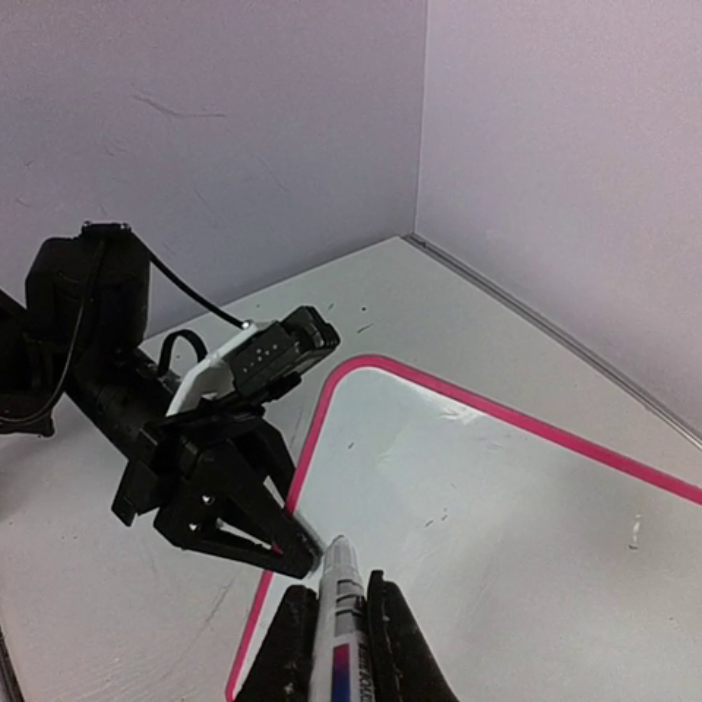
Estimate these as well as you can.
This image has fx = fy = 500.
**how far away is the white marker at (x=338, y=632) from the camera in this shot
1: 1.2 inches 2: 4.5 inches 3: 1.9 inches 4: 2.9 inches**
4

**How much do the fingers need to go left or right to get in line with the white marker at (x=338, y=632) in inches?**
Left 0.1 inches.

